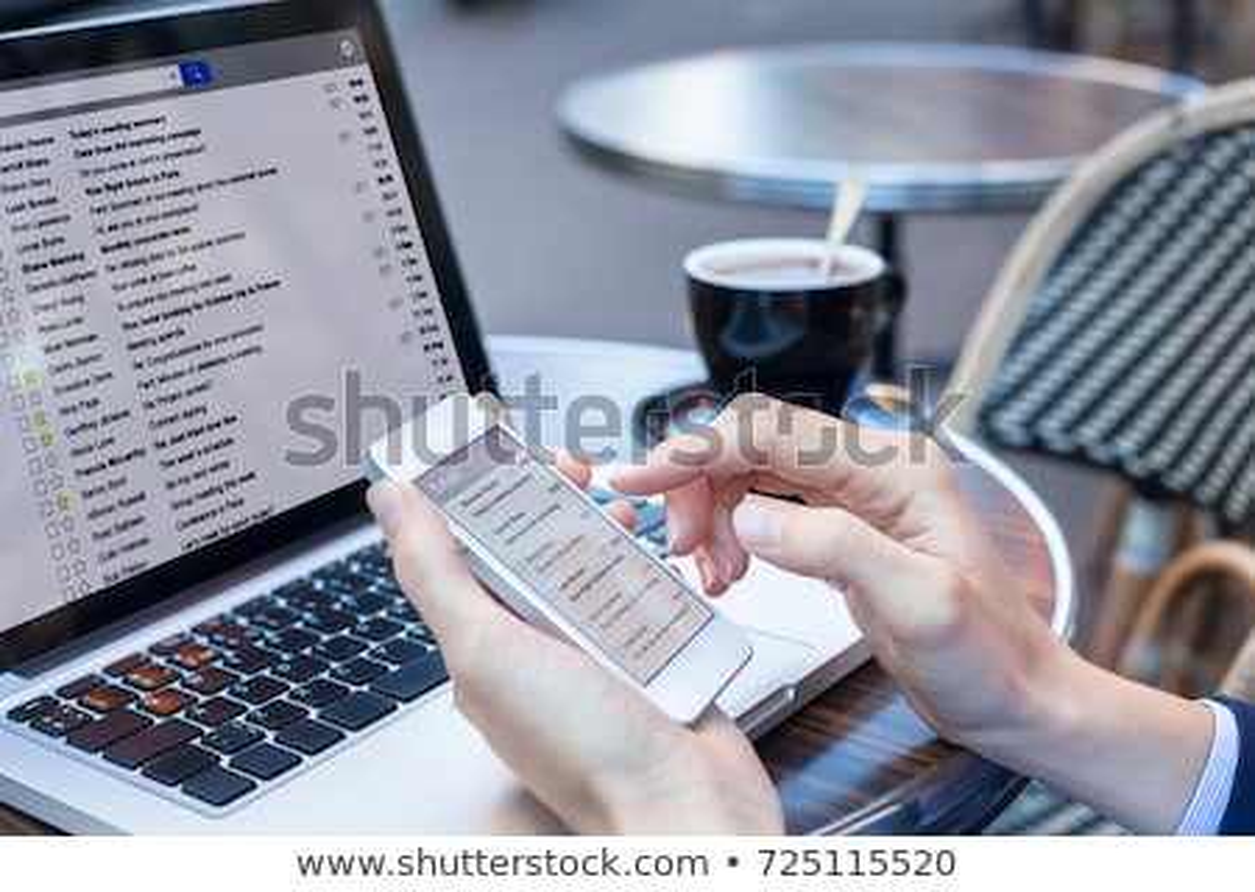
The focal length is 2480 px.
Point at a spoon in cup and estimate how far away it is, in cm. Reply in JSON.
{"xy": [843, 216], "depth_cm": 110.0}
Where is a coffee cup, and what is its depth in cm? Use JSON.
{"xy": [790, 316], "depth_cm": 102.7}
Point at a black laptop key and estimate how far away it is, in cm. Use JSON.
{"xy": [149, 742], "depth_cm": 80.5}
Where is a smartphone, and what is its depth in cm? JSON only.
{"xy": [561, 556], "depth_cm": 78.7}
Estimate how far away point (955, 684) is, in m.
0.795
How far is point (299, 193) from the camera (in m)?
0.936
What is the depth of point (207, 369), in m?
0.897
